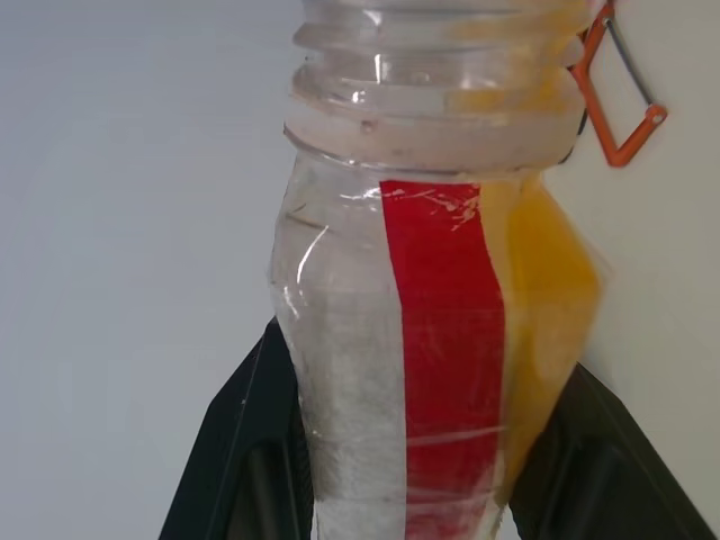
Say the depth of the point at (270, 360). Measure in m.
0.073 metres

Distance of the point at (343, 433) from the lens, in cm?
6.7 centimetres

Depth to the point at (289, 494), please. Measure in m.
0.066 metres

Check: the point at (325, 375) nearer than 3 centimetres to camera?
nope

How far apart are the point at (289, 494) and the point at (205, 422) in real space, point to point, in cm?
1.7 centimetres

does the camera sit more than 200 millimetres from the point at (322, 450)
nope

